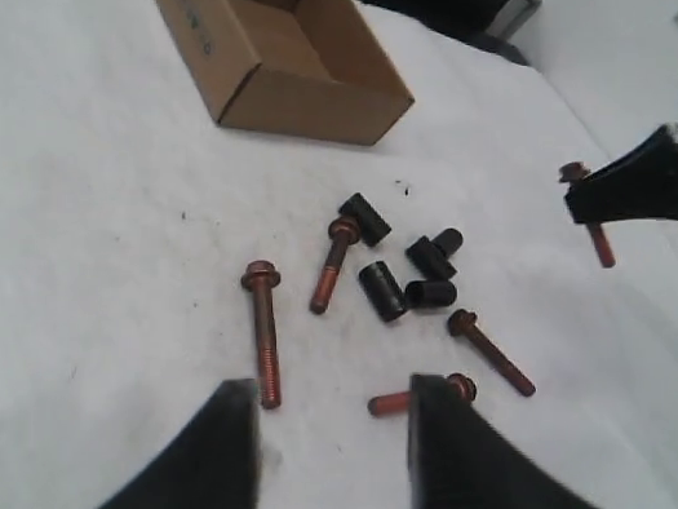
Is pixel (160,71) nearer the camera than pixel (501,56) is? Yes
Depth comparison between pixel (101,251) and pixel (382,346): which is farther? Pixel (382,346)
Pixel (52,176): less than 4.8 inches from camera? No
Determine the distance from pixel (155,172) to pixel (116,461). Approximately 6 inches
Which is farther away in this picture, pixel (116,461) or pixel (155,172)? Pixel (155,172)
Distance, pixel (501,56) to pixel (52,176)? Approximately 28 inches
